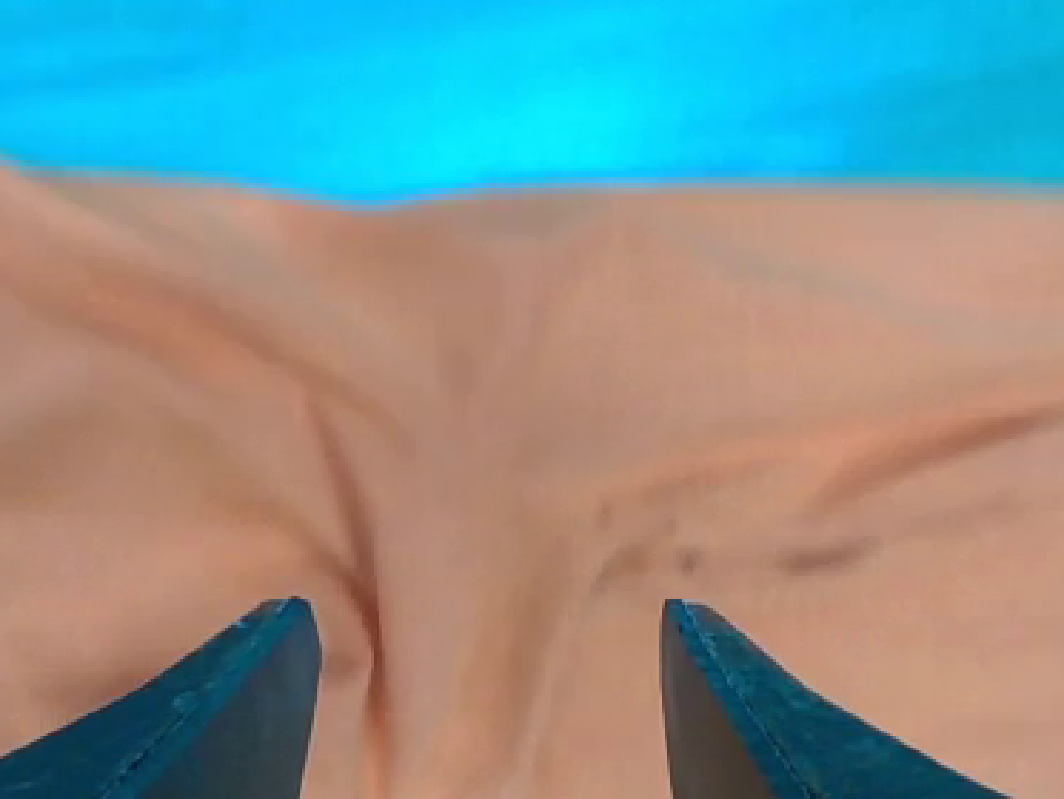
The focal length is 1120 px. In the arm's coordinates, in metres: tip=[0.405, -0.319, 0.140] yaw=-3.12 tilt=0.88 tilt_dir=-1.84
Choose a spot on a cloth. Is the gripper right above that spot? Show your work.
Cloth: at (1056, 477)
Spot straight below the gripper: (341, 541)
Error right in the image ≈ 0.213 m
Error up in the image ≈ 0.010 m
Image right, in the arm's axes = (cos(yaw), sin(yaw)) = (cos(-3.12), sin(-3.12)) = (-1.000, -0.022)
Image up, in the arm's axes = (-sin(yaw), cos(yaw)) = (0.022, -1.000)
Move = error right · image right + error up · image up = 0.213 · (-1.000, -0.022) + 0.010 · (0.022, -1.000) = (-0.213, -0.015) m
Target = tip + move = (0.405, -0.319) + (-0.213, -0.015) = (0.192, -0.334) m
Length of the move = √((-0.213)² + (-0.015)²) = 0.214 m
Lined up (within 0.02 m)? 0.214 ≥ 0.02, so no
